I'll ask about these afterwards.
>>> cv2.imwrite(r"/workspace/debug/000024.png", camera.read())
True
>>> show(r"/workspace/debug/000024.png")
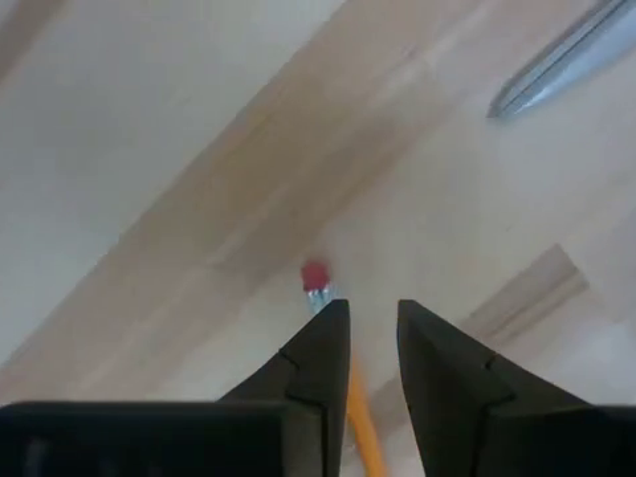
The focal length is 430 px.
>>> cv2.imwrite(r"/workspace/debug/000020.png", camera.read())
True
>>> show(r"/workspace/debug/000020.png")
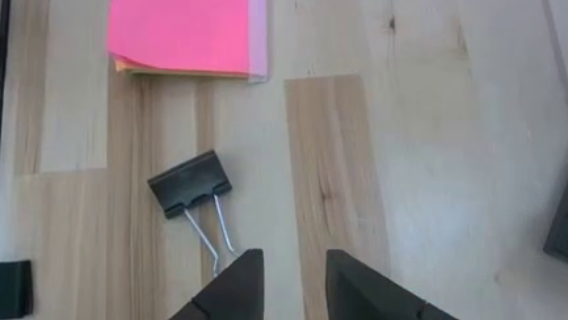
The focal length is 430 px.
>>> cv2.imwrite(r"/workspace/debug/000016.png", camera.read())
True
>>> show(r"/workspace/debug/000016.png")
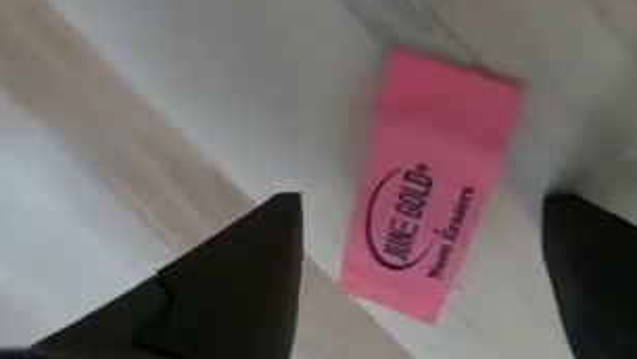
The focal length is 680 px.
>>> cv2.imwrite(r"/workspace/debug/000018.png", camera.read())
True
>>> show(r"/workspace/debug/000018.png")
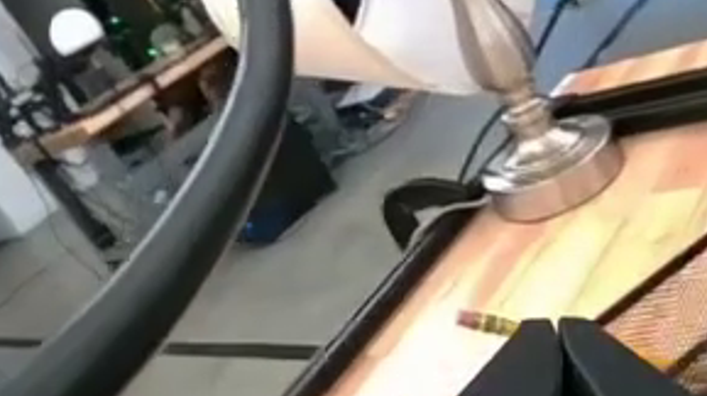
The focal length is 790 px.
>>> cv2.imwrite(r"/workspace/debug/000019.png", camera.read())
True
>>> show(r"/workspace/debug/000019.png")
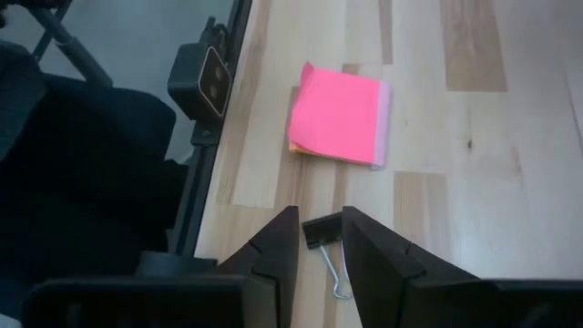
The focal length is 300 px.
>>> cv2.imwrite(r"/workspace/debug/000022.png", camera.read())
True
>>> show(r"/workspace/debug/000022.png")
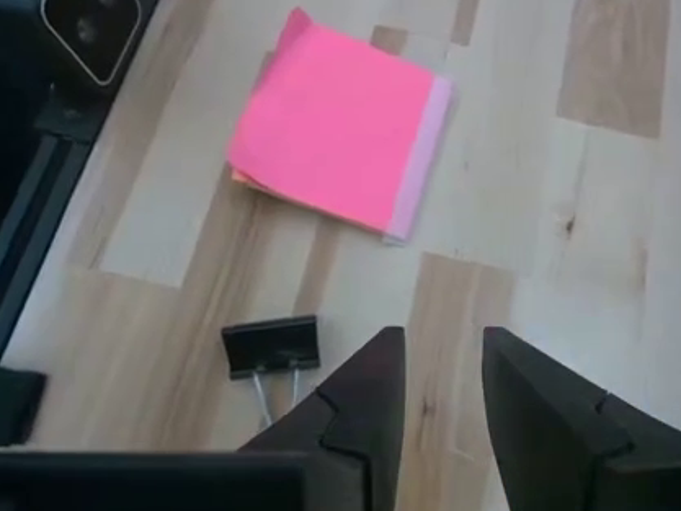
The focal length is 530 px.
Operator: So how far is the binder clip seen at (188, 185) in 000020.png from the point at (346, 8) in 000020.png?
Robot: 0.120 m.
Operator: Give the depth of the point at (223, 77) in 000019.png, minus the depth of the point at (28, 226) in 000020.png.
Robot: 0.056 m.
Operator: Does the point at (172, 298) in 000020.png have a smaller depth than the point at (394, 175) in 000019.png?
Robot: Yes.
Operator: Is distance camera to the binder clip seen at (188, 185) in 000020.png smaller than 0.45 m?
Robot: Yes.
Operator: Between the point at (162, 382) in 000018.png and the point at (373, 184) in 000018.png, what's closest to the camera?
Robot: The point at (162, 382) in 000018.png.
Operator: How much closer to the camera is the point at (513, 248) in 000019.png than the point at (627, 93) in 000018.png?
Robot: 0.551 m.
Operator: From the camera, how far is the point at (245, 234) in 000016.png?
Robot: 0.090 m.
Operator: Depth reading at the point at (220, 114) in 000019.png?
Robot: 0.244 m.
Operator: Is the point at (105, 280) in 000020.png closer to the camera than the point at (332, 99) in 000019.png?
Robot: Yes.
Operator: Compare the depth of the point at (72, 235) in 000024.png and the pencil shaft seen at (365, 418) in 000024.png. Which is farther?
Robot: The pencil shaft seen at (365, 418) in 000024.png.
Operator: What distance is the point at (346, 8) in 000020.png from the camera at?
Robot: 0.223 m.
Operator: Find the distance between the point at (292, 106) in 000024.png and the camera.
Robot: 0.099 m.
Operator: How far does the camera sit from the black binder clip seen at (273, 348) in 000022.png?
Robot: 0.193 m.
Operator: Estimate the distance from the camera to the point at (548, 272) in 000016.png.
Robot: 0.111 m.
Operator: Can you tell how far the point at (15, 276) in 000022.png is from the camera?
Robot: 0.214 m.
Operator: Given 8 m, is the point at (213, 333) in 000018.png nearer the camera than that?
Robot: Yes.
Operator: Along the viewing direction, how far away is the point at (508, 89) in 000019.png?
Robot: 0.237 m.
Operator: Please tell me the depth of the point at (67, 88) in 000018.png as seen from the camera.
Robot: 3.814 m.
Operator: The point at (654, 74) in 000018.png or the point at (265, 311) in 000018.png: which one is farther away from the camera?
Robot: The point at (265, 311) in 000018.png.
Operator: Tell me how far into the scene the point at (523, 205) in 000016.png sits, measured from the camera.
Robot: 0.106 m.
